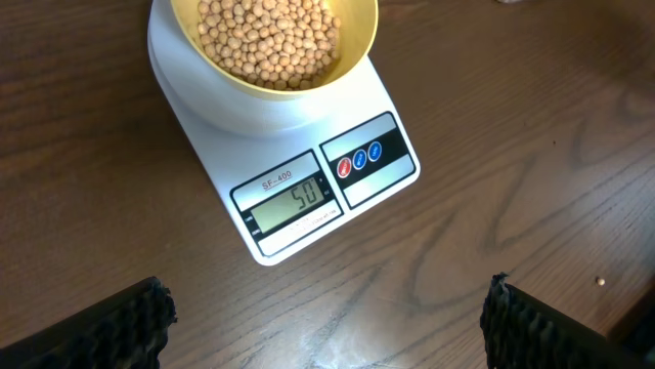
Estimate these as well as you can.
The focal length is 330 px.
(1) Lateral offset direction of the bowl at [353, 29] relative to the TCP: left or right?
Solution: right
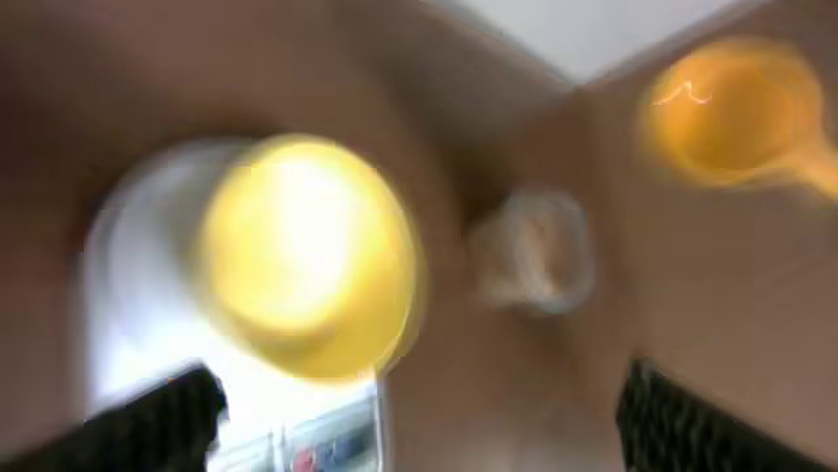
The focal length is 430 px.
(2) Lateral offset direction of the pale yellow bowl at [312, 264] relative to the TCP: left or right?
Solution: left
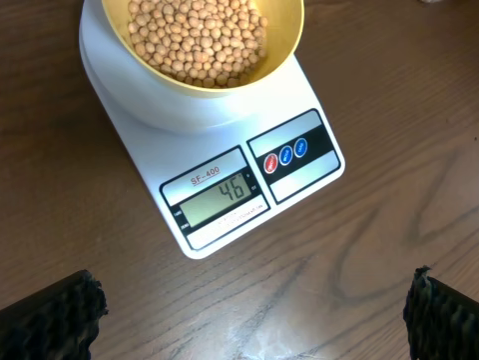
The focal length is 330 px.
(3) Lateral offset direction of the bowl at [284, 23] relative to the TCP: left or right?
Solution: right
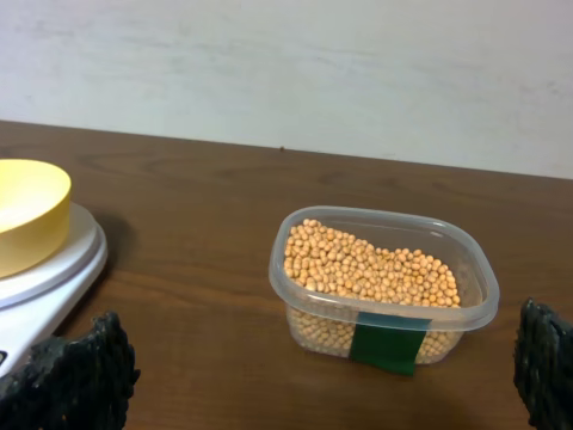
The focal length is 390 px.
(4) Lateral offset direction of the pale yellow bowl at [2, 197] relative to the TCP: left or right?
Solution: left
